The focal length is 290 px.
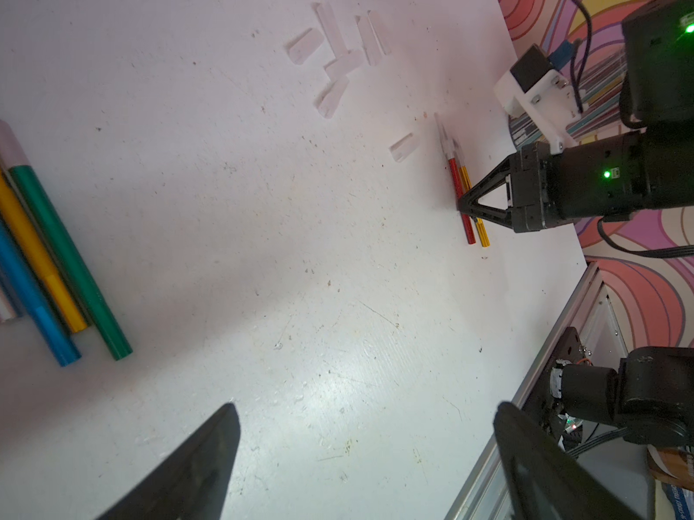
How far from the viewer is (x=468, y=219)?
1.061ft

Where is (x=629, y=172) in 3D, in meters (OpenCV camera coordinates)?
(0.208, -0.060, 0.198)

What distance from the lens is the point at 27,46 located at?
0.153 metres

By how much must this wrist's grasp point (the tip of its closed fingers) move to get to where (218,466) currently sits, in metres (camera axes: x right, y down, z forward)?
(-0.043, 0.006, -0.009)

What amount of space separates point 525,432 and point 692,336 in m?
0.703

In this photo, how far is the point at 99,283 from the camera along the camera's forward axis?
0.155 m

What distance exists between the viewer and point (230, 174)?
196 millimetres

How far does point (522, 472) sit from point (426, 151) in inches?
11.30

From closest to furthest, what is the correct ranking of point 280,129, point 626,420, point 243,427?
1. point 243,427
2. point 280,129
3. point 626,420

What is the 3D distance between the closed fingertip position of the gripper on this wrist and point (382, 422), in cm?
15.4

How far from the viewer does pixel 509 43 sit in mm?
471

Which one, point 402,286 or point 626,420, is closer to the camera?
point 402,286

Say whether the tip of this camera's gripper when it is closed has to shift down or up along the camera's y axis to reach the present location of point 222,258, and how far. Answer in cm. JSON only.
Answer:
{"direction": "up", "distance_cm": 5.0}

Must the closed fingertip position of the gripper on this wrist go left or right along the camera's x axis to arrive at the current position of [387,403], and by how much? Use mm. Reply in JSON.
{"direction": "right", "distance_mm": 26}

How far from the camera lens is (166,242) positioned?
17.2 cm

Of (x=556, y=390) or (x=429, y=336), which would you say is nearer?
(x=429, y=336)

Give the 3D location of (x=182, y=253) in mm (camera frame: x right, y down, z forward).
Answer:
(-95, -4, 176)

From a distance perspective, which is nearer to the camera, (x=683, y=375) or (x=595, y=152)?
(x=595, y=152)

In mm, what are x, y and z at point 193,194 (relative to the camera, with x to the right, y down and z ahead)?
(-92, -37, 183)

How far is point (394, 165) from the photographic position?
0.280 metres

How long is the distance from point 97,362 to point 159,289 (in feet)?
0.132

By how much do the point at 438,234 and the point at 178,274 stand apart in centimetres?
23.3

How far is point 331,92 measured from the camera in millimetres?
252

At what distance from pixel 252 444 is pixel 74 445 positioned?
0.081 m

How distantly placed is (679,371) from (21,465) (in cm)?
48.7

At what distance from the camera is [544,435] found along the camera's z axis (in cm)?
7.5

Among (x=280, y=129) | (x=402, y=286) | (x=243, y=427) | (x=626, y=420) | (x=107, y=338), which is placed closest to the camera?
(x=107, y=338)
